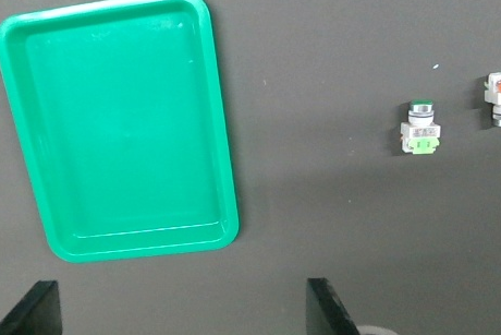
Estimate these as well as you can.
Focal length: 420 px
Input: Tell me the width of the green tray in the real world.
Output: 10.3 inches
